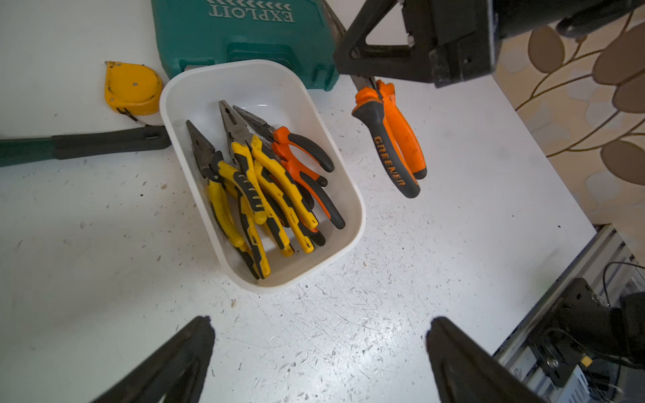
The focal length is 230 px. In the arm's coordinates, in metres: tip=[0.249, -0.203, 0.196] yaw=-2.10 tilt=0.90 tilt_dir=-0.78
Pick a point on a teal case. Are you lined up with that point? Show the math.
Teal case: at (244, 38)
Spot straight below the gripper: (273, 309)
Gap right in the picture ≈ -0.071 m
Gap up in the picture ≈ 0.312 m
Picture right, in the arm's axes = (cos(yaw), sin(yaw)) = (cos(-2.10), sin(-2.10)) = (-0.505, -0.863)
Picture up, in the arm's axes = (-sin(yaw), cos(yaw)) = (0.863, -0.505)
Move = gap right × picture right + gap up × picture up = -0.071 × (-0.505, -0.863) + 0.312 × (0.863, -0.505) = (0.305, -0.096) m
Target = tip + move = (0.249, -0.203) + (0.305, -0.096) = (0.554, -0.299) m
Length of the move = √(0.305² + (-0.096)²) = 0.320 m
Lined up (within 0.02 m)? 0.320 ≥ 0.02, so no
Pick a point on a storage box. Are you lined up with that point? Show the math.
Storage box: at (356, 195)
Spot straight below the gripper: (273, 309)
Gap right in the picture ≈ 0.080 m
Gap up in the picture ≈ 0.115 m
Picture right, in the arm's axes = (cos(yaw), sin(yaw)) = (cos(-2.10), sin(-2.10)) = (-0.505, -0.863)
Picture up, in the arm's axes = (-sin(yaw), cos(yaw)) = (0.863, -0.505)
Move = gap right × picture right + gap up × picture up = 0.080 × (-0.505, -0.863) + 0.115 × (0.863, -0.505) = (0.059, -0.127) m
Target = tip + move = (0.249, -0.203) + (0.059, -0.127) = (0.308, -0.330) m
Length of the move = √(0.059² + (-0.127)²) = 0.140 m
Lined up (within 0.02 m)? 0.140 ≥ 0.02, so no
